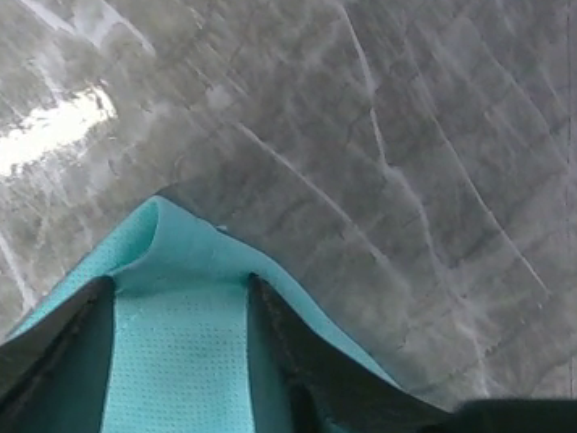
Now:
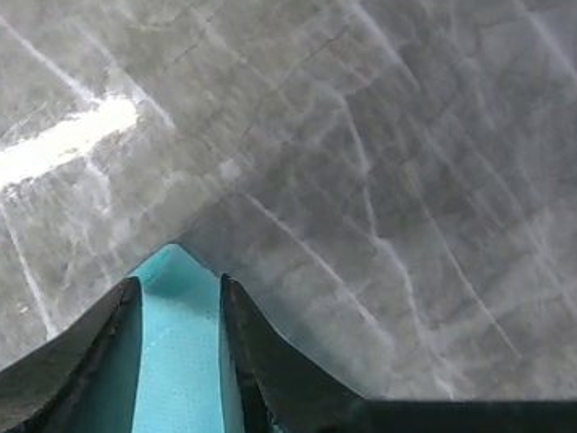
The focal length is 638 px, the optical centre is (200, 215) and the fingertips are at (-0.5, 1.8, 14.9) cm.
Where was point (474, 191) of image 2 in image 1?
[493, 106]
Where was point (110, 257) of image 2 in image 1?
[89, 207]
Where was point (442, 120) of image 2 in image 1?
[455, 26]
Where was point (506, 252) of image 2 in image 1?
[531, 174]
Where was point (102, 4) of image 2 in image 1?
out of view
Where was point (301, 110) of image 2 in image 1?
[296, 24]
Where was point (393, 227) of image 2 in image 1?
[405, 153]
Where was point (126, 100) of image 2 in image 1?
[98, 24]
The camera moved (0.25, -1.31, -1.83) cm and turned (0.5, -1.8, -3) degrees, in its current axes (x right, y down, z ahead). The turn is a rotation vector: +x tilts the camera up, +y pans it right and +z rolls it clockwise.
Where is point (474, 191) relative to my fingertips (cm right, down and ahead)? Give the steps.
In image 1: (493, 106)
Lens distortion: small
Without the rotation = (493, 106) rotated by (-0.5, 1.8, 3) degrees = (522, 126)
Shift in y = 126 − 191 = -65 px
Pixels from centre = 126 − 215 = -89 px
Depth = (focal length × move down − pixels from centre × move ahead) / shift = (638 × (-1.31) − (-89) × (-1.83)) / (-65) = (-835.78 − 162.87) / (-65) = -998.65 / (-65) = 15.4 cm
Right of the camera = (x − centre x) × depth / focal length = (474 − 200) × 15.4 / 638 = 6.6 cm
Down from the camera = (y − centre y) × depth / focal length = (191 − 215) × 15.4 / 638 = -0.6 cm
From the fingertips = (right, down, depth) − fingertips = (6.6, -0.6, 15.4) − (-0.5, 1.8, 14.9) = (7.1, -2.4, 0.5) cm
Would the fingertips close on that exact spot? no
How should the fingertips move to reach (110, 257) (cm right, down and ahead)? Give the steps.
In image 1: (89, 207)
Lens distortion: small
Without the rotation = (89, 207) rotated by (-0.5, 1.8, 3) degrees = (110, 207)
Shift in y = 207 − 257 = -50 px
Pixels from centre = 207 − 215 = -8 px
Depth = (focal length × move down − pixels from centre × move ahead) / shift = (638 × (-1.31) − (-8) × (-1.83)) / (-50) = (-835.78 − 14.64) / (-50) = -850.42 / (-50) = 17.0 cm
Right of the camera = (x − centre x) × depth / focal length = (110 − 200) × 17.0 / 638 = -2.4 cm
Down from the camera = (y − centre y) × depth / focal length = (257 − 215) × 17.0 / 638 = 1.1 cm
From the fingertips = (right, down, depth) − fingertips = (-2.4, 1.1, 17.0) − (-0.5, 1.8, 14.9) = (-1.9, -0.7, 2.1) cm
Would the fingertips close on that exact spot? no
